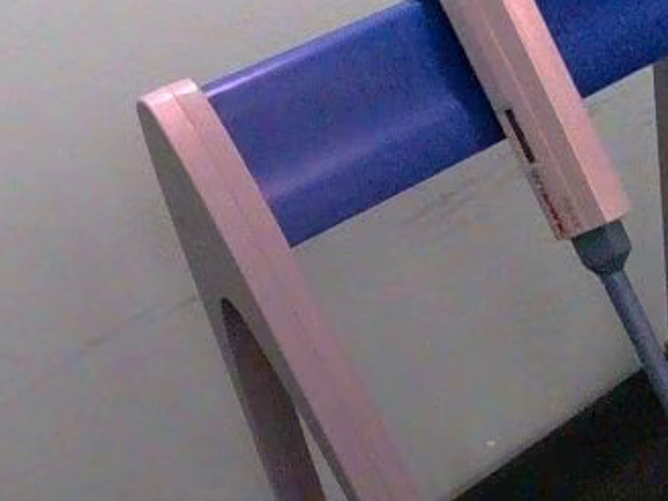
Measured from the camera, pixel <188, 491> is 40 cm away.
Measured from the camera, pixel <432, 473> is 45 cm away.
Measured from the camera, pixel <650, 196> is 48 cm away.
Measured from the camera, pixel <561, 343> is 47 cm away.
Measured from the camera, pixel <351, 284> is 42 cm away.
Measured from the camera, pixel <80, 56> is 35 cm away.
